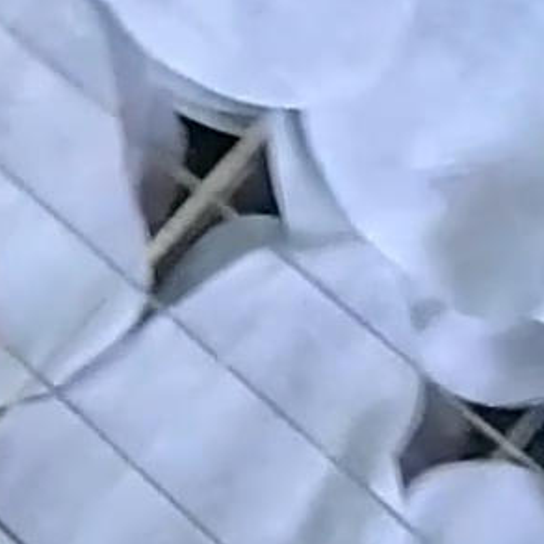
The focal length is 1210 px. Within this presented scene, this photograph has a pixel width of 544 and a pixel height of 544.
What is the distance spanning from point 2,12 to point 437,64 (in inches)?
13.91

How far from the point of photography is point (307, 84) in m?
0.919

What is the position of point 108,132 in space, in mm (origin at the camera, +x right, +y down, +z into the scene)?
(-127, -109, 946)

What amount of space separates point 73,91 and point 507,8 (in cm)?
34.8

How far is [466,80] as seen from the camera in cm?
91.3

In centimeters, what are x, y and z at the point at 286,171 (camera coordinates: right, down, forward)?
(1.1, -7.7, 92.3)

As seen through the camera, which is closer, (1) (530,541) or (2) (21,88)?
(1) (530,541)

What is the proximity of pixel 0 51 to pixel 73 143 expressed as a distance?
101 mm

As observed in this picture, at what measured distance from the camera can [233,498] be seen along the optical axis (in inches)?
34.85

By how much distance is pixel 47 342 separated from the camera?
3.040ft

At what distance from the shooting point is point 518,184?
2.909 feet

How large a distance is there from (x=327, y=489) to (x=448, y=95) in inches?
12.12

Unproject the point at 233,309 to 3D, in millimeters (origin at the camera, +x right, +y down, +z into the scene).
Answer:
(-29, 28, 926)

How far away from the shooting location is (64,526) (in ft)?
2.954

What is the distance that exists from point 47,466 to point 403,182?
33.7cm

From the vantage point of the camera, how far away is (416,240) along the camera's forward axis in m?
0.900

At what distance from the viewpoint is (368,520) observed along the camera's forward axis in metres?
0.866

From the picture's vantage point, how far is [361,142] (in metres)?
0.912

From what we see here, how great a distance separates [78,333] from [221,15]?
0.871 feet
